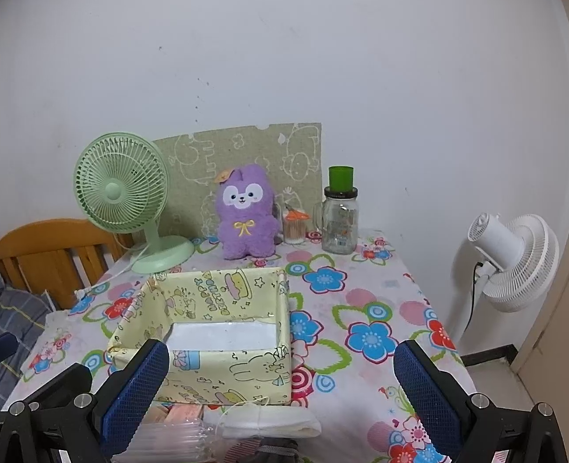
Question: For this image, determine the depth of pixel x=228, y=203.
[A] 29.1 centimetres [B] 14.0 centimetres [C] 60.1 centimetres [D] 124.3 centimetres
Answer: C

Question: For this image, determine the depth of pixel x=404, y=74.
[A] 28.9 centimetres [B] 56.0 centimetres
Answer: B

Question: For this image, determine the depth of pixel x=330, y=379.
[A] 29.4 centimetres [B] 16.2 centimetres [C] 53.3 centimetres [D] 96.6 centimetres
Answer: A

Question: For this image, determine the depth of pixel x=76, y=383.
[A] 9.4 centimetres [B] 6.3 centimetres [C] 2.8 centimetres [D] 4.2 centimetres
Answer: A

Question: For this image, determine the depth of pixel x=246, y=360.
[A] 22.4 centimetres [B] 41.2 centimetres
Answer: A

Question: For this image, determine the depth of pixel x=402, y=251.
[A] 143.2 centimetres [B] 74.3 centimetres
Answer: B

